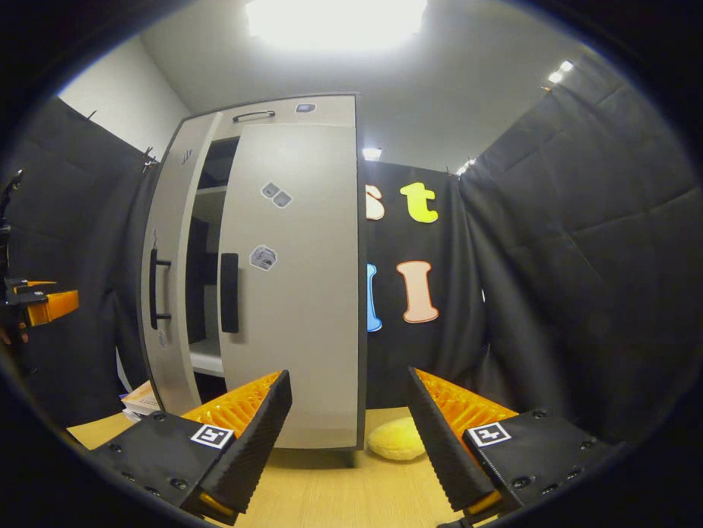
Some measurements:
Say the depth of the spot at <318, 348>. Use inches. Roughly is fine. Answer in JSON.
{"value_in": 15}
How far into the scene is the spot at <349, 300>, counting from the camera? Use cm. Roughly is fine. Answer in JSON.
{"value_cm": 40}
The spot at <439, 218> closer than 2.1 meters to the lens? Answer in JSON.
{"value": true}
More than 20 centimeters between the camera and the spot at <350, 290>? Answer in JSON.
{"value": true}
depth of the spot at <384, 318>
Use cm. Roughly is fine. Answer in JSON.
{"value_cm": 96}
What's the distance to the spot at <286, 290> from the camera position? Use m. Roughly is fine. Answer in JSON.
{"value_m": 0.38}
